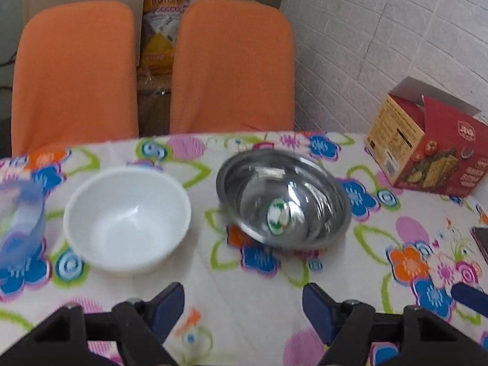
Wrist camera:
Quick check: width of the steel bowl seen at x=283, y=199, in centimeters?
14.3 cm
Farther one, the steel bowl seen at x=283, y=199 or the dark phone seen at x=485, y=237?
The dark phone
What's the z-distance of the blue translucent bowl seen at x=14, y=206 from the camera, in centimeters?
25.4 cm
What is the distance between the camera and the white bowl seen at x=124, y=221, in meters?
0.280 m
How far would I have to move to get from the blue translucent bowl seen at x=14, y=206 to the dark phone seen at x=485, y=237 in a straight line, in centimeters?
71.1 cm
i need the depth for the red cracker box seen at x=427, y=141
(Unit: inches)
14.0 in
